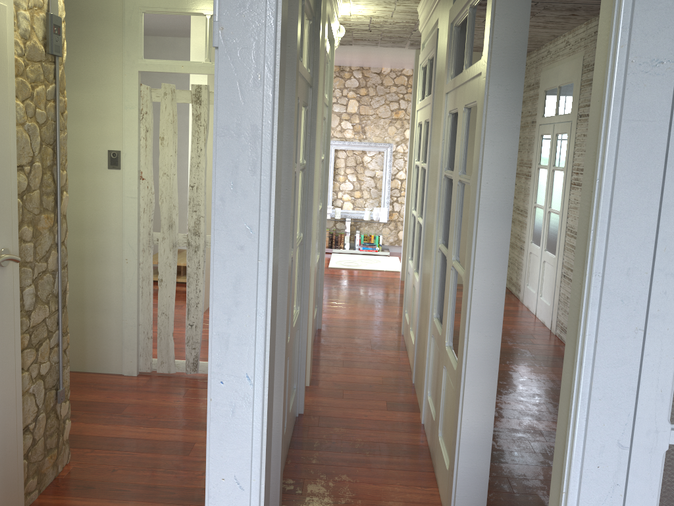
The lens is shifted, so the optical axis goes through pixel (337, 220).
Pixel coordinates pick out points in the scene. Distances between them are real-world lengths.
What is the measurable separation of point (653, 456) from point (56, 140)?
2692 millimetres

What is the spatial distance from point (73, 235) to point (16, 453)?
6.29ft

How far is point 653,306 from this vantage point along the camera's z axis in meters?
1.22

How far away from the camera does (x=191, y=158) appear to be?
4.09 meters

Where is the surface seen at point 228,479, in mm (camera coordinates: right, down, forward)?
(-241, 575, 1296)

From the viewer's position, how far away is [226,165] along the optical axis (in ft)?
3.96

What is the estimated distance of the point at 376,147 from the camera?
9508 mm

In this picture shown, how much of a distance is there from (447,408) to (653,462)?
5.71 ft

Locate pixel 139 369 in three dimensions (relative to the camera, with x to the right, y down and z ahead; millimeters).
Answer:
(-1462, 1104, 4307)

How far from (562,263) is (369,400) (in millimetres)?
2662

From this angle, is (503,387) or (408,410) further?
(503,387)

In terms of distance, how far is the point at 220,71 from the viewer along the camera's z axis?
46.5 inches

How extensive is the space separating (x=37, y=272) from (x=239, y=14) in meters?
2.05

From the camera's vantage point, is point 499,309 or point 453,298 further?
point 453,298

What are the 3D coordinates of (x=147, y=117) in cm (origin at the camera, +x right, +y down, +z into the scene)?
(-132, -72, 406)

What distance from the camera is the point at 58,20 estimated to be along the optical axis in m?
2.70

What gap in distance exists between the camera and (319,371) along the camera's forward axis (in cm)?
453

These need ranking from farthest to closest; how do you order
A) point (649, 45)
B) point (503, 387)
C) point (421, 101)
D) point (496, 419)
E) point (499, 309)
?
1. point (421, 101)
2. point (503, 387)
3. point (496, 419)
4. point (499, 309)
5. point (649, 45)

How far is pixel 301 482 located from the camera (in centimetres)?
304

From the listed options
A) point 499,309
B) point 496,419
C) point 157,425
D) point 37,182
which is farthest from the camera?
point 496,419

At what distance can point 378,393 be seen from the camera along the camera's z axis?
165 inches

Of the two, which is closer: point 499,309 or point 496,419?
point 499,309

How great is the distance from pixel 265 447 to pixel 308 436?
2.33 metres
